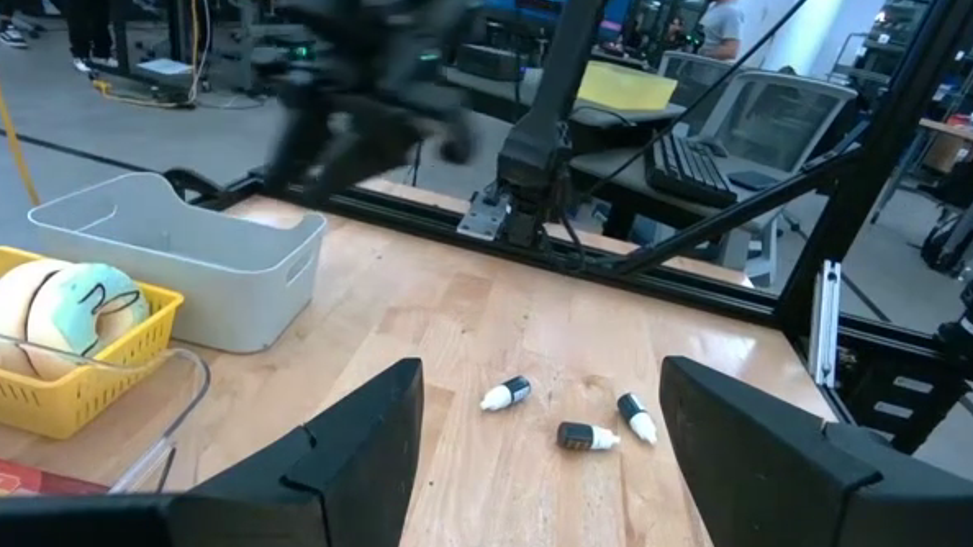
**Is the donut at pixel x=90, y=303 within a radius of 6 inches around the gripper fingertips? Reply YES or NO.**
NO

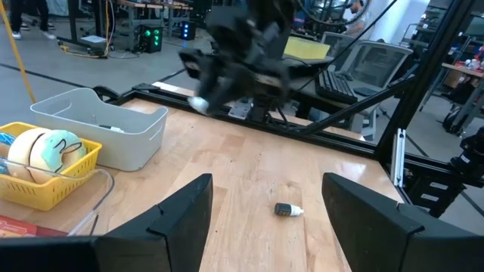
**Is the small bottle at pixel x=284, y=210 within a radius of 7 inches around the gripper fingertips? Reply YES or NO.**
NO

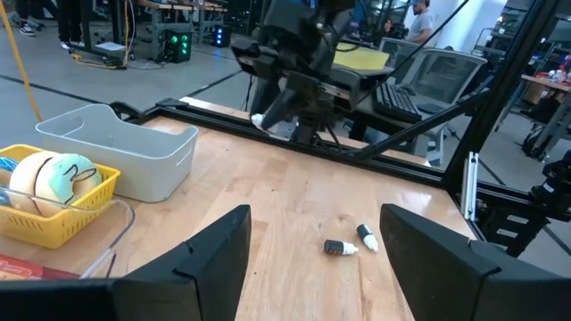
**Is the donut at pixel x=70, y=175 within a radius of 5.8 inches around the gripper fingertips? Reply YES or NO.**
NO

